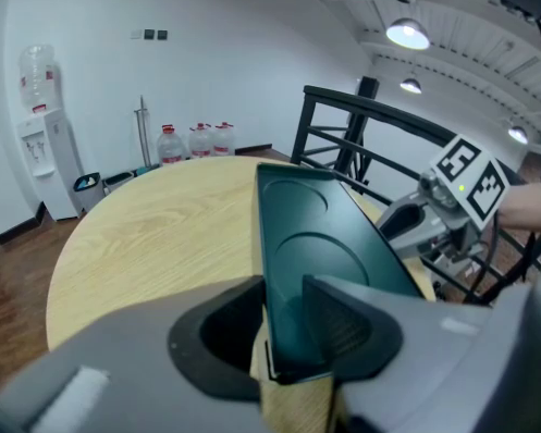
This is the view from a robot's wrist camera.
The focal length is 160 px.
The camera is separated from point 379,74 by three hundred thirty-four centimetres.
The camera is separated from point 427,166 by three hundred seventeen centimetres.
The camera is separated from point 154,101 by one hundred seven centimetres.
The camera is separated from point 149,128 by one hundred nineteen centimetres.
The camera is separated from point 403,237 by eighteen centimetres.
